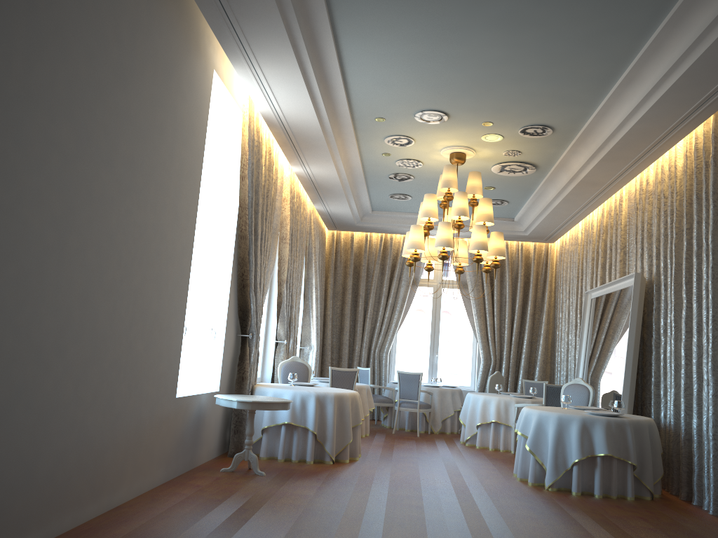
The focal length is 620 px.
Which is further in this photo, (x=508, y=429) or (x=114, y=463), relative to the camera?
(x=508, y=429)

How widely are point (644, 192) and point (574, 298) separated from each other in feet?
12.0

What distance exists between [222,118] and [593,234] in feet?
22.3

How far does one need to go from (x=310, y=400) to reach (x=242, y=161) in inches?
117

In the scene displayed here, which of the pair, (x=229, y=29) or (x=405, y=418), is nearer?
(x=229, y=29)

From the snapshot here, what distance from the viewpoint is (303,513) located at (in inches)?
196

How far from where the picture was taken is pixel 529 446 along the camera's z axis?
7037mm

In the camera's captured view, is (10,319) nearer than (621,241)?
Yes

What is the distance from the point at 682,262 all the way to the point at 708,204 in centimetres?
90

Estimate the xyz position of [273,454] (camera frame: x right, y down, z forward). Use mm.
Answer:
(-1021, 2223, 7453)

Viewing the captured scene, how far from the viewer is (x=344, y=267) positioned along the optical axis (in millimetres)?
13980

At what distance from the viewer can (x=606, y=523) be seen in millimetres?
5415

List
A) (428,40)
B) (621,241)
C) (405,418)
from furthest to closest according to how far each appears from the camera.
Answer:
(405,418)
(621,241)
(428,40)

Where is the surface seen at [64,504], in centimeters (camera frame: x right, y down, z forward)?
(-190, 151, 400)

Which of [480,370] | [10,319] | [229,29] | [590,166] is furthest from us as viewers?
[480,370]

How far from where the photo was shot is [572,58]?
609 centimetres

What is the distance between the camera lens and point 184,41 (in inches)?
217

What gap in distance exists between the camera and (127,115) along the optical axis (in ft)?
14.8

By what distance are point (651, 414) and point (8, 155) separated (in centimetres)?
752

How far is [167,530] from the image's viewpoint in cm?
424

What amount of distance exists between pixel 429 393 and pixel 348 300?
10.7 ft

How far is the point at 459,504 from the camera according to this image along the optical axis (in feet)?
18.8

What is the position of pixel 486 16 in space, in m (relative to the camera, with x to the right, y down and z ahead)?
(1.12, -2.23, 5.48)
